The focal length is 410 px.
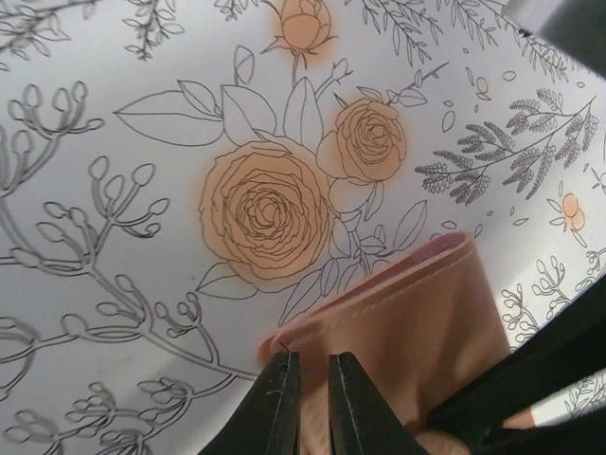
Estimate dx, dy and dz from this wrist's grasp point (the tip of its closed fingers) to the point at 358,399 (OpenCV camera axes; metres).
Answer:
(0.006, -0.006, -0.027)

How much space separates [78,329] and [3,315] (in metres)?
0.015

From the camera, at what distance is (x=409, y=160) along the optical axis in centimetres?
13.4

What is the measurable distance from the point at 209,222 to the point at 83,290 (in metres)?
0.033

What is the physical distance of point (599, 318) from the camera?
87 mm

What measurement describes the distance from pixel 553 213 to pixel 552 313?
0.041 m

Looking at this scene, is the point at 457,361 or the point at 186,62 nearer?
the point at 186,62

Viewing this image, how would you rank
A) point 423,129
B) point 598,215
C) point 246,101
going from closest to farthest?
point 246,101 → point 423,129 → point 598,215

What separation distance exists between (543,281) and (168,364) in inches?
5.67

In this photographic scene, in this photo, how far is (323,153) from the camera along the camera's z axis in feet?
0.395

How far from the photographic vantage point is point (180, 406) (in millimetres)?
101

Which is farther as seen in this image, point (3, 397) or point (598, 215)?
point (598, 215)

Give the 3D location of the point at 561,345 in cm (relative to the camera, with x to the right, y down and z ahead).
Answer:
(5.9, 2.7, 9.2)

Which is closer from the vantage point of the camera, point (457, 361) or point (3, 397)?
point (3, 397)

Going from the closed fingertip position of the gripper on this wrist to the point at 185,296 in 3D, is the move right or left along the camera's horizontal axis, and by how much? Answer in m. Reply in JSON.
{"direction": "left", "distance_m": 0.032}

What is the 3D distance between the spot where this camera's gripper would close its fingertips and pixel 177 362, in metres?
0.034

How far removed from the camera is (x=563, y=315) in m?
0.096

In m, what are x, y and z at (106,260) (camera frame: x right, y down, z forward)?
(-0.045, 0.008, 0.095)

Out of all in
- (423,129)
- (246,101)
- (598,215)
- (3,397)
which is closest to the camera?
(3,397)

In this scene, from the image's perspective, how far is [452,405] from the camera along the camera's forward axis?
0.111 metres

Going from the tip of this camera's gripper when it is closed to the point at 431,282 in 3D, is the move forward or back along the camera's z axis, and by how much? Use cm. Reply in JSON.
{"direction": "forward", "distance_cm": 3.2}

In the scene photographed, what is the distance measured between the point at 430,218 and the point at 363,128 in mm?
38

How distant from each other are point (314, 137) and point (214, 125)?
2.9 cm

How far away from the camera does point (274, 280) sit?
0.112 metres

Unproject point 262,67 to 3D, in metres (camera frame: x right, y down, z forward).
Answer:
(-0.011, -0.044, 0.113)

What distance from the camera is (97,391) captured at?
0.093 meters

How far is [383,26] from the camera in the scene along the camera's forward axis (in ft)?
0.430
